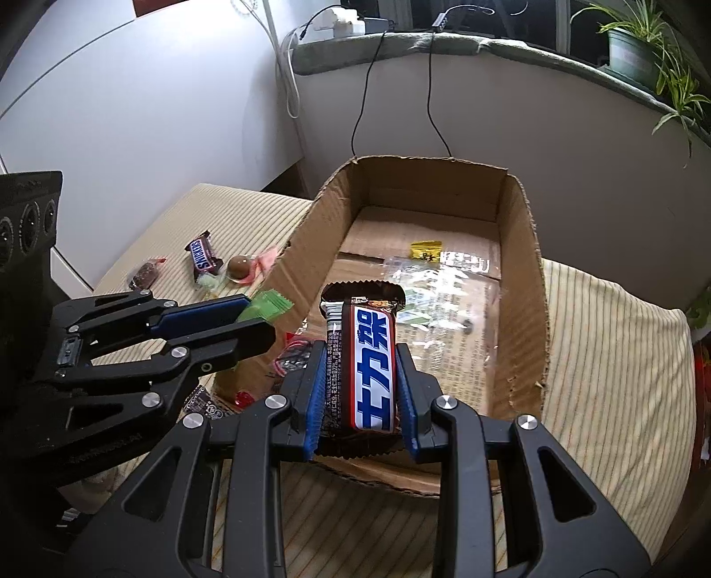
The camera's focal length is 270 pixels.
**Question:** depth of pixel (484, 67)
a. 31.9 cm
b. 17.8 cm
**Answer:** a.

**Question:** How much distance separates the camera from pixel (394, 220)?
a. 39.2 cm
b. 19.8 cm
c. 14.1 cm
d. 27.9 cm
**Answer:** d.

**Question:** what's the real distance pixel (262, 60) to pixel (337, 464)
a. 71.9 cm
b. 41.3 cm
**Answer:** a.

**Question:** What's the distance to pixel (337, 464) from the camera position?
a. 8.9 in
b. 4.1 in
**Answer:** b.

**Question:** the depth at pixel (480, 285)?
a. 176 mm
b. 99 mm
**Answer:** a.

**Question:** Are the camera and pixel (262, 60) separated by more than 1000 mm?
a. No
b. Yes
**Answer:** a.

